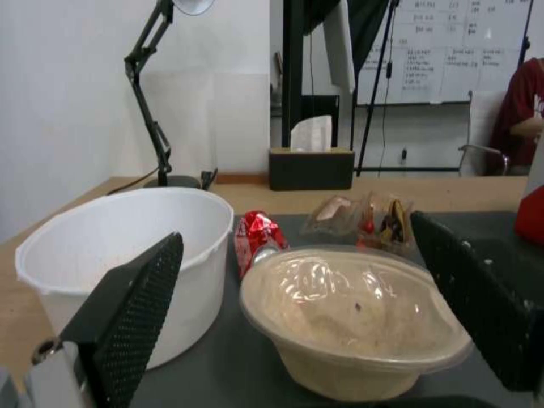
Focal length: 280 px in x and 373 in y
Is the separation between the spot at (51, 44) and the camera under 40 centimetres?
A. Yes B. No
B.
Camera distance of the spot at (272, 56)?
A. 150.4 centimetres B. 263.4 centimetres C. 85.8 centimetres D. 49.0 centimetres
B.
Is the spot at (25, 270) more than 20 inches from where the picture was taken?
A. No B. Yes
A.
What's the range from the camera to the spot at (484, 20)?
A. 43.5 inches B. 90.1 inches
B.
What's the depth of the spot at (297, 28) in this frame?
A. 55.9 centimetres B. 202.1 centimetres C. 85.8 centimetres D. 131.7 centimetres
C.
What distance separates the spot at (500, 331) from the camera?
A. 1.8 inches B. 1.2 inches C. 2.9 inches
C.
